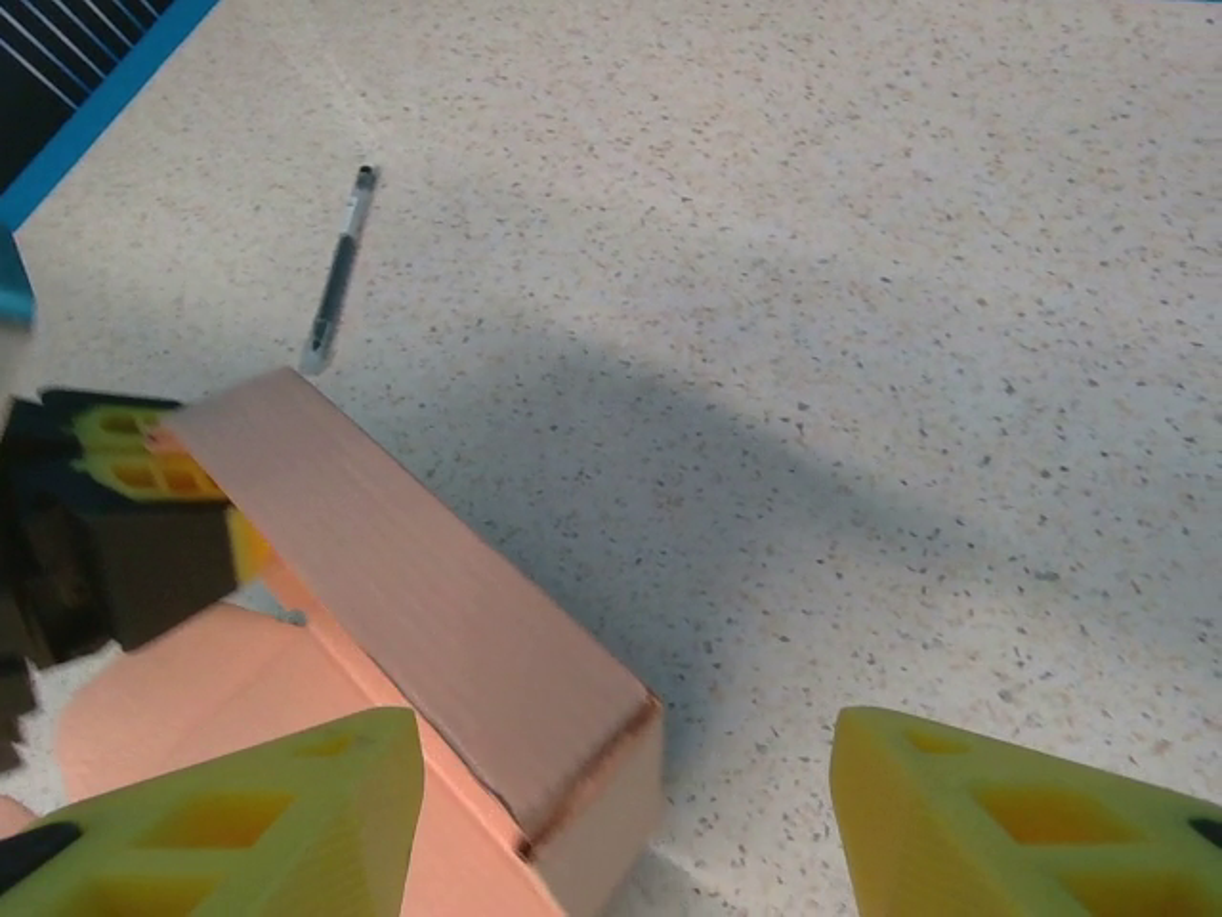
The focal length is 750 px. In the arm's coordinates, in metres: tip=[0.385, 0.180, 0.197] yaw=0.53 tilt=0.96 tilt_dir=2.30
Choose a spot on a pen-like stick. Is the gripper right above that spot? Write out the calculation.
Pen-like stick: at (340, 268)
Where the gripper would land: (772, 810)
Error right in the picture ≈ -0.214 m
Error up in the picture ≈ 0.283 m
Picture right, in the arm's axes = (cos(yaw), sin(yaw)) = (cos(0.53), sin(0.53)) = (0.863, 0.506)
Picture up, in the arm's axes = (-sin(yaw), cos(yaw)) = (-0.506, 0.863)
Move = error right * picture right + error up * picture up = -0.214 * (0.863, 0.506) + 0.283 * (-0.506, 0.863) = (-0.328, 0.136) m
New position = tip + move = (0.385, 0.180) + (-0.328, 0.136) = (0.057, 0.316) m
Length of the move = sqrt((-0.328)^2 + 0.136^2) = 0.355 m
Lined up (within 0.02 m)? 0.355 >= 0.02, so no
